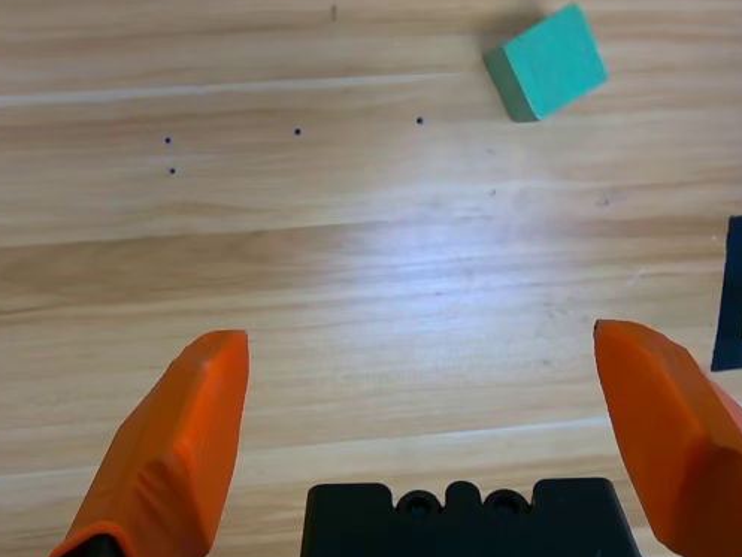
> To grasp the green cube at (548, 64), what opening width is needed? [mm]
Probably around 52 mm.
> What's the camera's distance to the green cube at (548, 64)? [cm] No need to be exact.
That's 28 cm.
